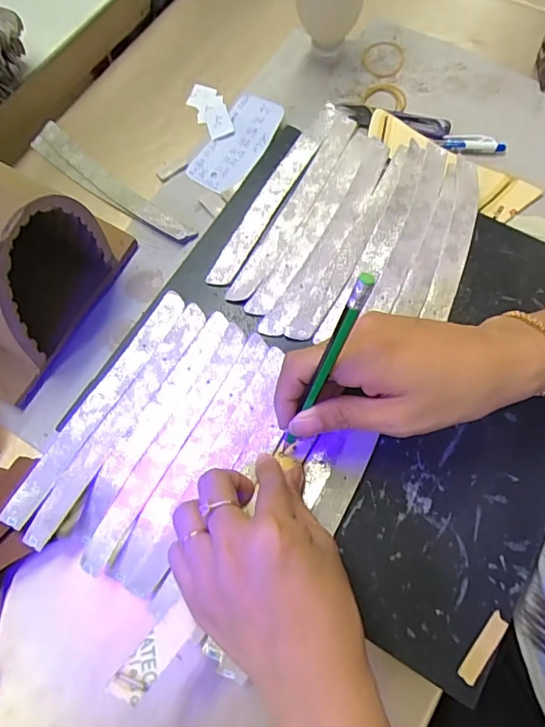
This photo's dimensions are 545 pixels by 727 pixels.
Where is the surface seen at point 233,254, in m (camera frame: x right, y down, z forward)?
(-0.029, -0.081, 0.363)

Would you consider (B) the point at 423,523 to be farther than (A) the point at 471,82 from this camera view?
No

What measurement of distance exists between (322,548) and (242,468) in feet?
0.268

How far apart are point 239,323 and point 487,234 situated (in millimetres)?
199

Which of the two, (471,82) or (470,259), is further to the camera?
(471,82)

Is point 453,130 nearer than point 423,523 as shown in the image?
No

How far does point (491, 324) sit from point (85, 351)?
0.985ft

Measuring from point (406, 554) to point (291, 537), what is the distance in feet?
0.340

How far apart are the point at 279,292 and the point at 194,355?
0.077m

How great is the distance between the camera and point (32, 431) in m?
0.372

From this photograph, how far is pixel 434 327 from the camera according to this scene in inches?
10.48

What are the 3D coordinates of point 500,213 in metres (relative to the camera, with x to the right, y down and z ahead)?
(0.199, -0.131, 0.423)

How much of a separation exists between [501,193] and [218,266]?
0.856 feet

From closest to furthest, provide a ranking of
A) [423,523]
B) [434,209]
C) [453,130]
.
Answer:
[423,523] < [434,209] < [453,130]

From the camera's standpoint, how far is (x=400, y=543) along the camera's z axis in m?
0.300

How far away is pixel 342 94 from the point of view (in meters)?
0.469

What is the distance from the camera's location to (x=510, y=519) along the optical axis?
0.990 ft

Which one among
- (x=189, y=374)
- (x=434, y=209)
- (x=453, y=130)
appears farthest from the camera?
(x=453, y=130)

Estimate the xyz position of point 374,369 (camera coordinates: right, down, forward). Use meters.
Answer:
(0.052, 0.003, 0.245)

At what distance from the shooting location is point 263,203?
374 mm

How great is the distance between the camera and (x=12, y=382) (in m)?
0.370

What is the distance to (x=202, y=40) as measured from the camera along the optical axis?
49.3cm

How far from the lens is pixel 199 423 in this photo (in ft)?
1.056
